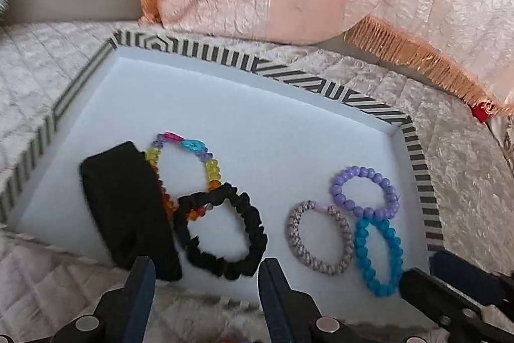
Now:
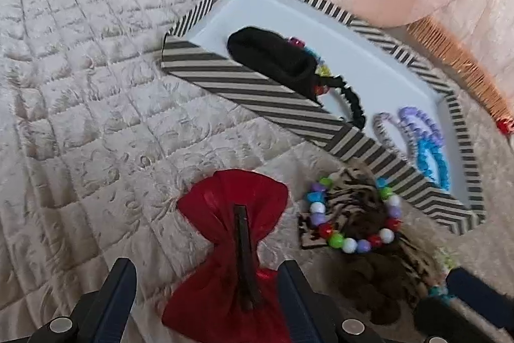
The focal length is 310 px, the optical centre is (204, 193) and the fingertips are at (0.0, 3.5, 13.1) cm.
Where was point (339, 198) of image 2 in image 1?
out of view
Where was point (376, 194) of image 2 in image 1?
out of view
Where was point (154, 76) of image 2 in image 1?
[8, 249]
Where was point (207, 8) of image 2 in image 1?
[51, 130]
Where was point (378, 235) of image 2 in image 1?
out of view
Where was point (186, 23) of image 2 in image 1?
[17, 181]
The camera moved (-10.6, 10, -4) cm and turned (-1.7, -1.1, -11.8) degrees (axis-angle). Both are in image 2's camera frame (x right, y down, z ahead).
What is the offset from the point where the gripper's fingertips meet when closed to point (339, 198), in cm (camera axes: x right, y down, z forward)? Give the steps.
Same point in image 1: out of view, so can't triangulate
Depth by eye ≈ 19.6 cm
Right of the camera ≈ 9.1 cm
Down from the camera ≈ 0.3 cm
Offset = (right, down, depth) - fingertips = (9.1, 0.3, 19.6) - (0.0, 3.5, 13.1) = (9.1, -3.2, 6.5) cm
Would closing now pinch that exact spot? no
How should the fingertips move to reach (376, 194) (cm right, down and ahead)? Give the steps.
Same point in image 1: out of view, so can't triangulate
Depth by eye ≈ 18.8 cm
Right of the camera ≈ 11.7 cm
Down from the camera ≈ 0.0 cm
Offset = (right, down, depth) - fingertips = (11.7, 0.0, 18.8) - (0.0, 3.5, 13.1) = (11.7, -3.5, 5.7) cm
Would closing now pinch that exact spot? no
